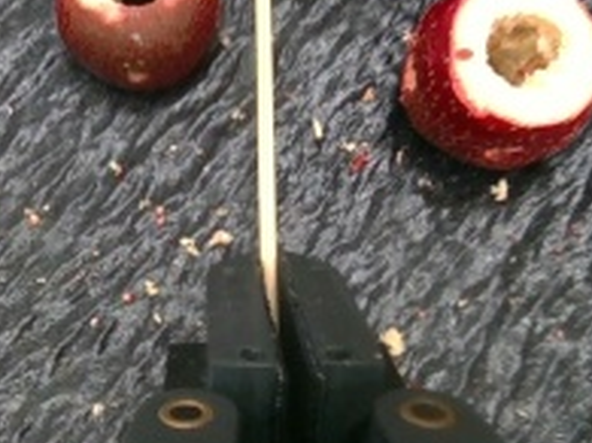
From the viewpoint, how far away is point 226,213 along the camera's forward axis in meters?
0.120

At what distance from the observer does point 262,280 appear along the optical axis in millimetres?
97

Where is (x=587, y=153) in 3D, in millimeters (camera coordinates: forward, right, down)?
(129, 52, -12)

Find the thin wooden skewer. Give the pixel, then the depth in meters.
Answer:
(259,89), 0.128 meters

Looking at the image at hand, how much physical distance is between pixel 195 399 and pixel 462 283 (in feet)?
0.206

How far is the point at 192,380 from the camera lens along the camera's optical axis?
8.3 cm

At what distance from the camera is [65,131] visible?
4.72 inches

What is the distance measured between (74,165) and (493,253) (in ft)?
0.253

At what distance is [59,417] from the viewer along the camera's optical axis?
10.0 centimetres

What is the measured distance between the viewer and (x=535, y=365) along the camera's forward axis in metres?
0.115

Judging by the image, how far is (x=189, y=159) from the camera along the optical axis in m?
0.122

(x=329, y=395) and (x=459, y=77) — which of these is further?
(x=459, y=77)

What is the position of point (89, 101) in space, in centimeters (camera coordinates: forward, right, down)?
(12.3, -3.9, -2.3)

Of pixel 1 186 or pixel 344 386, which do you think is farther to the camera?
pixel 1 186

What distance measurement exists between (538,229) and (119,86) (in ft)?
0.265

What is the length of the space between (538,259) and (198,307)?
0.060 m

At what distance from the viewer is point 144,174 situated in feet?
0.394
